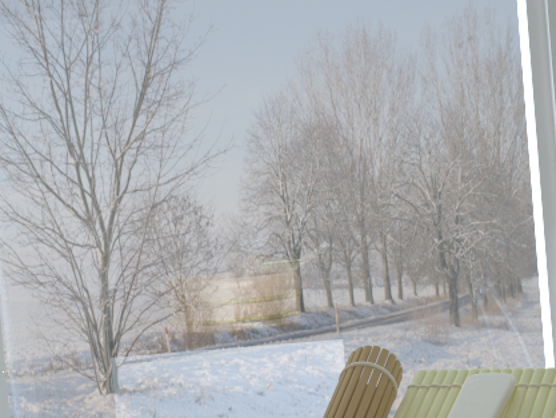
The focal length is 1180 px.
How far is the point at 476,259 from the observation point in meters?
1.95

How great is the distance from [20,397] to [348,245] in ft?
1.94

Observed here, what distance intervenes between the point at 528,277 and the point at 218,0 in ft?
2.21

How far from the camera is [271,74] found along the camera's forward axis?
193 cm

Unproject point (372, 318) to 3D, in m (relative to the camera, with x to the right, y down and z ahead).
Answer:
(0.15, 0.18, 1.94)

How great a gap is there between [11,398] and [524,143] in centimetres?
93

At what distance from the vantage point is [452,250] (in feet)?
6.38

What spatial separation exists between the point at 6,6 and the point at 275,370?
0.74m

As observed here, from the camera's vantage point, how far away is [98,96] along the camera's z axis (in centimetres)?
192

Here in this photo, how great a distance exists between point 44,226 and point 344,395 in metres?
1.26

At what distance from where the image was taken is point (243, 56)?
6.33 feet

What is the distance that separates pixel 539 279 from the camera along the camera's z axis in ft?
6.40

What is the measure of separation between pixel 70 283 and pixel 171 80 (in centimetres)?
37

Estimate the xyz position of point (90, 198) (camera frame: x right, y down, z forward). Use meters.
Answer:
(-0.31, -0.02, 1.91)

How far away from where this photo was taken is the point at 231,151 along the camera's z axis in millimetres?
1928

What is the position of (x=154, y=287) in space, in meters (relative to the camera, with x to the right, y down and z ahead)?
(-0.20, 0.13, 1.92)

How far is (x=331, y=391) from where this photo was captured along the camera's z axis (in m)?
1.93

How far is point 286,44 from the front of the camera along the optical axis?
1.93 meters
